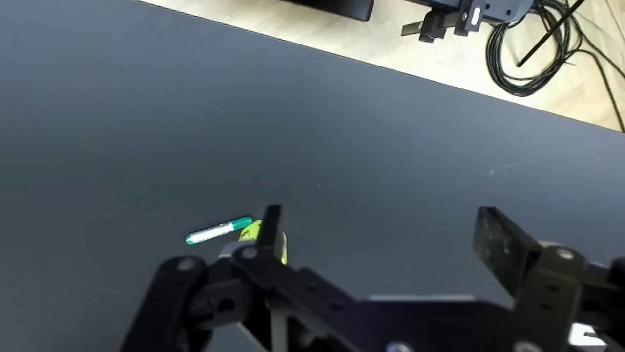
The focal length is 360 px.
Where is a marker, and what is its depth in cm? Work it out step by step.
Position in the image: (196, 237)
Opposite edges: (185, 241), (252, 219)
Size in the image = √((252 − 185)² + (241 − 219)²) = 71 px
Real size ≈ 12.1 cm
Distance = focal length × real size / size in the image = 360 × 12.1 / 71 = 61.4 cm
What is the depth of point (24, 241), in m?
0.63
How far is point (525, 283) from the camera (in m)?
0.10
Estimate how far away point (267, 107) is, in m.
0.57
